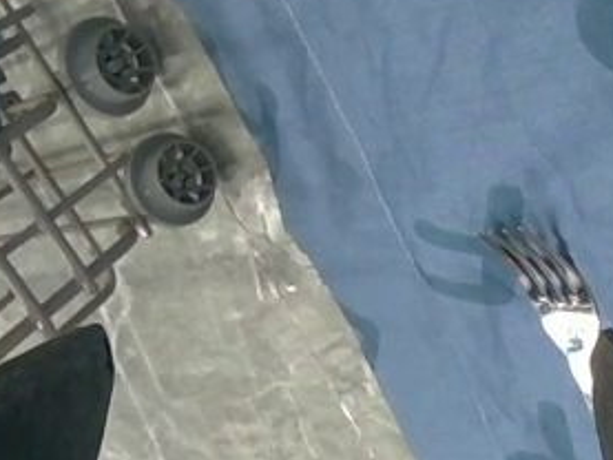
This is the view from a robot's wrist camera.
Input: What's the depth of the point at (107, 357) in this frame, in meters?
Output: about 0.154 m
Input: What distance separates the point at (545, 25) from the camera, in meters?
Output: about 0.221 m
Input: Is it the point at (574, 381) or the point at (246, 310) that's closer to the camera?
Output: the point at (574, 381)
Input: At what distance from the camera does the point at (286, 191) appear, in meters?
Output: about 0.321 m
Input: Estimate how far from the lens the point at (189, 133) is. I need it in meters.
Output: about 0.344 m
